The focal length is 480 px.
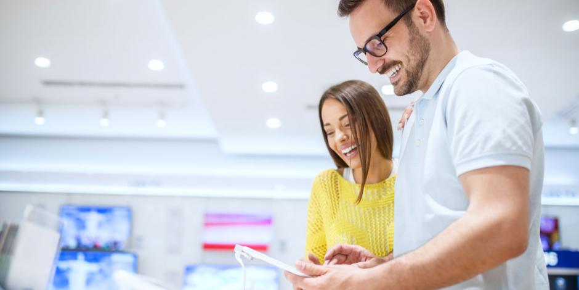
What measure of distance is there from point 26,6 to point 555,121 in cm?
557

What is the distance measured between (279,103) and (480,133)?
4.23m

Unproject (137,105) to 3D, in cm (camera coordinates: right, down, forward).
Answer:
(-183, -47, 577)

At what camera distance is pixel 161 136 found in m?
6.56

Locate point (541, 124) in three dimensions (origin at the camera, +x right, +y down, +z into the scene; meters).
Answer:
(0.47, -0.04, 0.89)

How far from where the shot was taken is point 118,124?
20.6ft

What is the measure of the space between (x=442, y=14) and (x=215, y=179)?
226 inches

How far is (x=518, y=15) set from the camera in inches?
127

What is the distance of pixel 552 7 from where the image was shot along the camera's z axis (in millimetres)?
3150

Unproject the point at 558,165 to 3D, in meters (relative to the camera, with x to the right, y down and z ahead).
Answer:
(3.58, 0.27, 6.36)

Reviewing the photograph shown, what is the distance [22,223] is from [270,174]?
218 inches

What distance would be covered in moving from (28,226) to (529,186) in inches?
41.9

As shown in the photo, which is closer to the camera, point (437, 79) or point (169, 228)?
point (437, 79)

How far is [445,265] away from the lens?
763 millimetres

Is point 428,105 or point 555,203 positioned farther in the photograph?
point 555,203

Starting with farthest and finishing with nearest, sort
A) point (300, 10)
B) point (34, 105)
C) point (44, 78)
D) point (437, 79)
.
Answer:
1. point (34, 105)
2. point (44, 78)
3. point (300, 10)
4. point (437, 79)

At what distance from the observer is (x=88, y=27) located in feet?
12.8

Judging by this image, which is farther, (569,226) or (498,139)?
(569,226)

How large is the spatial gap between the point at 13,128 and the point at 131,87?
7.78 feet

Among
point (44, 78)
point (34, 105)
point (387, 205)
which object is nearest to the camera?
point (387, 205)

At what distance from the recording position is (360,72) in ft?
13.9

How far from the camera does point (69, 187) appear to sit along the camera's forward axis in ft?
21.7

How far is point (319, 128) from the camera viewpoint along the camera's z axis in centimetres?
573
